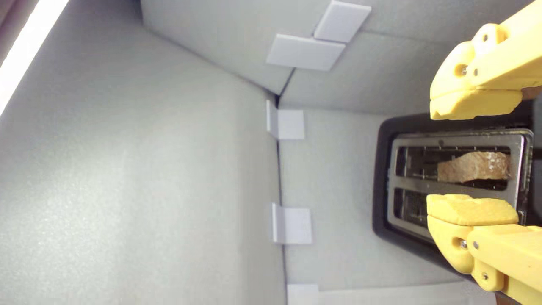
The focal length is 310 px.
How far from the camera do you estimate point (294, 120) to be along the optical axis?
2.207ft

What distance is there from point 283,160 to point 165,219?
298mm

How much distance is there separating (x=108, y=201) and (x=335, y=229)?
1.388 feet

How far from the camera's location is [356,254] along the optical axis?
0.626 metres

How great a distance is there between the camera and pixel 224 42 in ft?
1.612

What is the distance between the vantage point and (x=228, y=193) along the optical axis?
499 millimetres

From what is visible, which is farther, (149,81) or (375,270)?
(375,270)

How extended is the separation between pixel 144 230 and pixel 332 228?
372mm

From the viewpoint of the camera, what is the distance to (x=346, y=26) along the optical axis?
45.6cm

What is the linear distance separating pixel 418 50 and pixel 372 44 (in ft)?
0.257

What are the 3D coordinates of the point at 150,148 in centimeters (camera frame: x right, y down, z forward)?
(-15.2, -1.4, 42.8)

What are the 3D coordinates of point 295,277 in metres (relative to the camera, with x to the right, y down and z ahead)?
(0.061, 0.222, 0.590)

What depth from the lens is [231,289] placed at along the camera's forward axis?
1.488 ft

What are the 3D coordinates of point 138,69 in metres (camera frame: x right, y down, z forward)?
(-0.172, -0.123, 0.440)

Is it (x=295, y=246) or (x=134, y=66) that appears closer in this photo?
(x=134, y=66)

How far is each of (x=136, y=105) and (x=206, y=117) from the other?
0.361ft

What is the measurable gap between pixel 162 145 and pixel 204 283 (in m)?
0.195

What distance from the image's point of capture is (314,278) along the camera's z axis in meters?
0.597

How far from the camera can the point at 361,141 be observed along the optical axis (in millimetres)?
697

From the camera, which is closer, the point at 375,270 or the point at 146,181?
the point at 146,181

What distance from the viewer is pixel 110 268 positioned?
1.183ft
